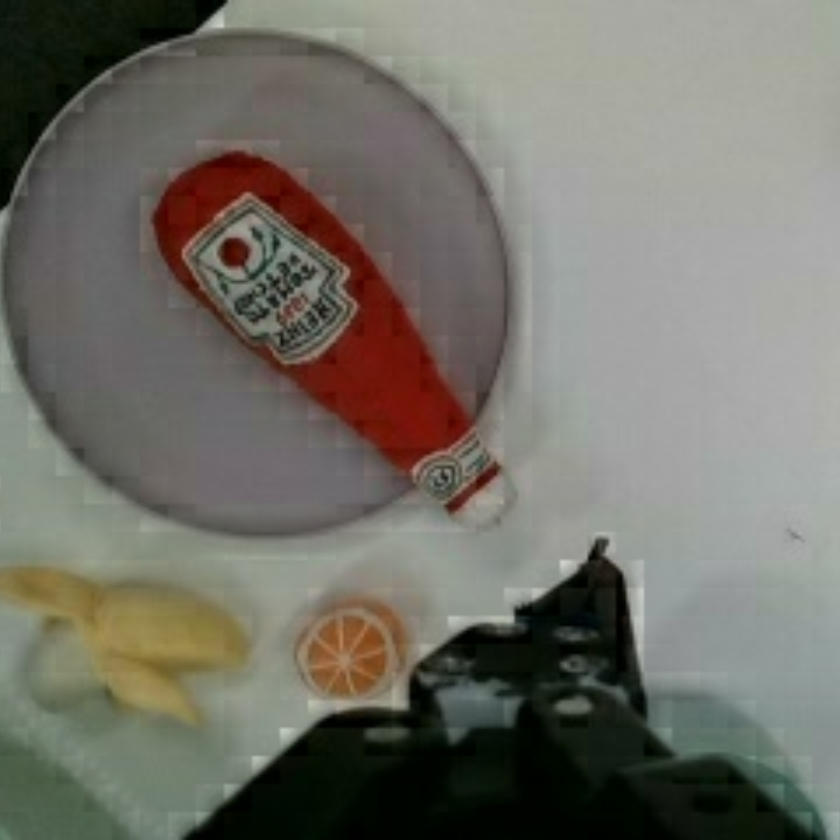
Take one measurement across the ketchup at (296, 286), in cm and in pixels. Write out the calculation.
Real span: about 19.8 cm
Edges: (180, 180), (505, 478)
Apparent span = sqrt((505 - 180)^2 + (478 - 180)^2) = 441 px
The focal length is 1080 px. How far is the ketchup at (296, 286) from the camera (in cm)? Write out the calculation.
Distance from the camera = focal length * real span / apparent span = 1080 * 19.8 / 441 = 48.5 cm
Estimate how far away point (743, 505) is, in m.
0.526
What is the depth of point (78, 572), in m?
0.521
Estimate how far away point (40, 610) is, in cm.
51.5
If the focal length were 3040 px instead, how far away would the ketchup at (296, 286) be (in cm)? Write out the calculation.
Distance from the camera = focal length * real span / apparent span = 3040 * 19.8 / 441 = 136.5 cm
